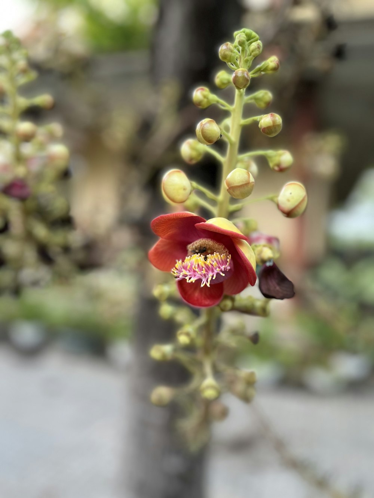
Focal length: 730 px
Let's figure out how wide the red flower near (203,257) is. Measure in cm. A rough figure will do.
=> 7 cm wide.
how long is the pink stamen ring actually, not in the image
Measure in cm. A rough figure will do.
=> 4 cm end to end.
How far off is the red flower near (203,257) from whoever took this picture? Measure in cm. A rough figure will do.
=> Looks like 44 cm.
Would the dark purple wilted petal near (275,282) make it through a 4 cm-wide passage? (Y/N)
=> Y
